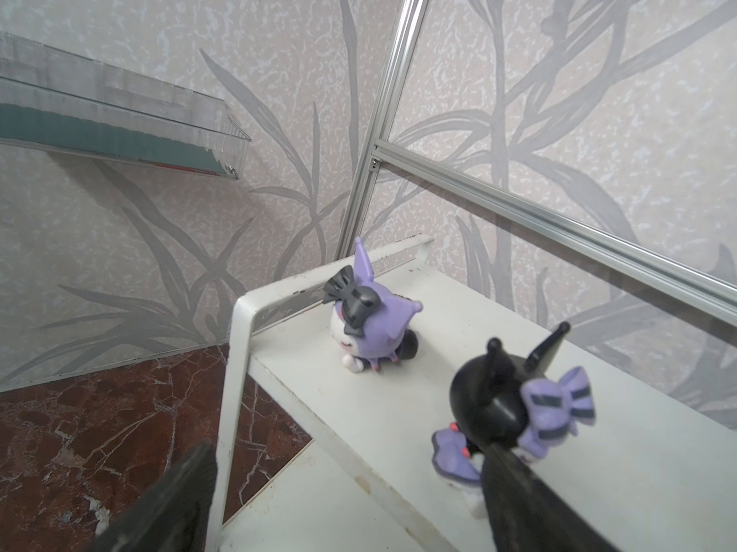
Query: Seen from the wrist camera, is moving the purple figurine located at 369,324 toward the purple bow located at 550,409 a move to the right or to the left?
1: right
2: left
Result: 1
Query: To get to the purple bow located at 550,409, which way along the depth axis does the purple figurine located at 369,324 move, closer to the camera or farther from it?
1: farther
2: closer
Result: 2
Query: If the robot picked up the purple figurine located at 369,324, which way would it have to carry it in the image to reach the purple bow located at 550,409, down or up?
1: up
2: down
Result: 2
